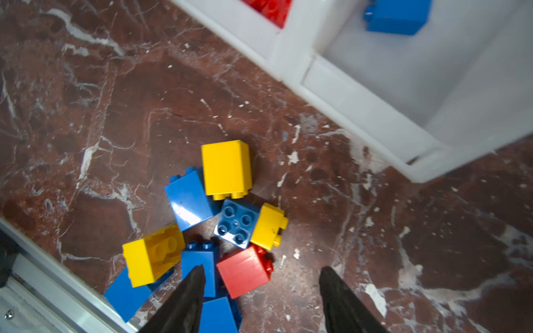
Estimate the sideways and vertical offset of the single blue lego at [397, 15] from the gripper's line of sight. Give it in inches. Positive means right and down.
+4.0, -4.7
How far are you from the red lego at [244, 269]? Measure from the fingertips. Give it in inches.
3.0
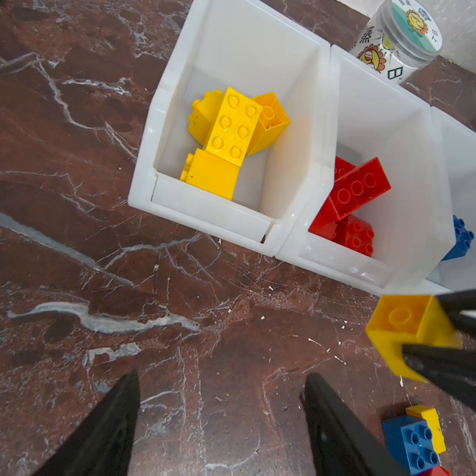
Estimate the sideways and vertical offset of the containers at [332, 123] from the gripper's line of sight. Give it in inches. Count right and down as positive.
+3.4, -2.6
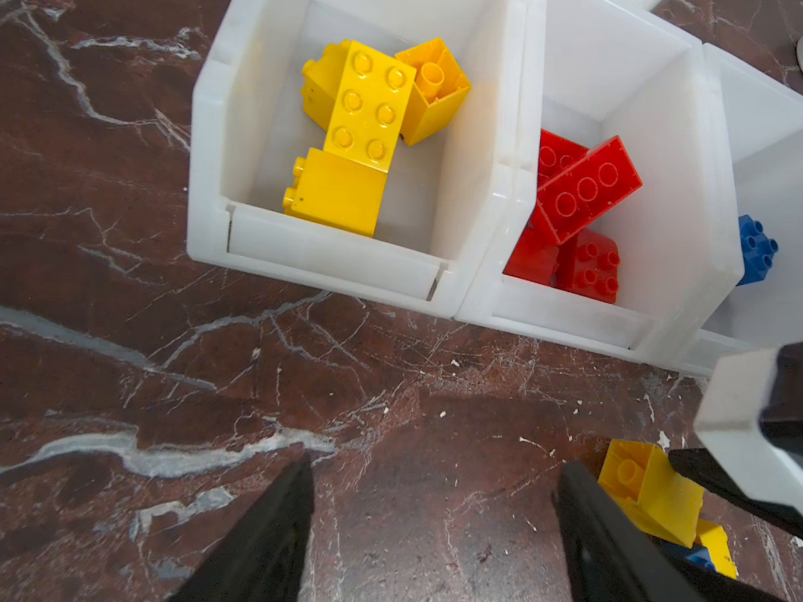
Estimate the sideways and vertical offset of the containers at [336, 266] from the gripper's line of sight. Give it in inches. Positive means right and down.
-1.7, -0.2
